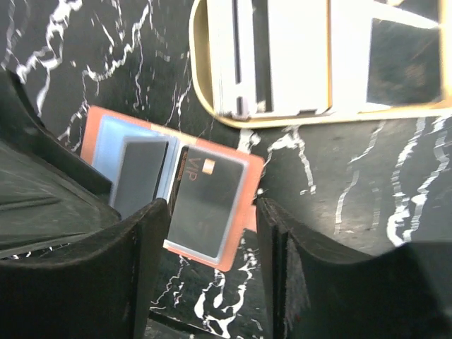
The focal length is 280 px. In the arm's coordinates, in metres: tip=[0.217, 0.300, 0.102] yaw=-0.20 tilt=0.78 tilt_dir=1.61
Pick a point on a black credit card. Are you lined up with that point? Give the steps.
Black credit card: at (207, 183)
Going straight down, the gripper lands at: (235, 181)
Offset right in the image ≈ -0.023 m
Offset up in the image ≈ -0.003 m
Image right, in the arm's axes = (cos(yaw), sin(yaw)) = (cos(-0.20), sin(-0.20)) = (0.980, -0.199)
Image up, in the arm's axes = (-sin(yaw), cos(yaw)) = (0.199, 0.980)
Move = offset right × image right + offset up × image up = -0.023 × (0.980, -0.199) + (-0.003) × (0.199, 0.980) = (-0.023, 0.002) m
Target = tip + move = (0.217, 0.300) + (-0.023, 0.002) = (0.194, 0.302) m
Distance to move = √((-0.023)² + 0.002²) = 0.023 m
Lined up (within 0.02 m)? 0.023 ≥ 0.02, so no
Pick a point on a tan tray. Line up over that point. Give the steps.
Tan tray: at (198, 31)
Going straight down, the gripper lands at: (235, 181)
Offset right in the image ≈ -0.019 m
Offset up in the image ≈ 0.104 m
Image right, in the arm's axes = (cos(yaw), sin(yaw)) = (cos(-0.20), sin(-0.20)) = (0.980, -0.199)
Image up, in the arm's axes = (-sin(yaw), cos(yaw)) = (0.199, 0.980)
Move = offset right × image right + offset up × image up = -0.019 × (0.980, -0.199) + 0.104 × (0.199, 0.980) = (0.002, 0.106) m
Target = tip + move = (0.217, 0.300) + (0.002, 0.106) = (0.219, 0.406) m
Distance to move = √(0.002² + 0.106²) = 0.106 m
Lined up to begin with (within 0.02 m)? 0.106 ≥ 0.02, so no
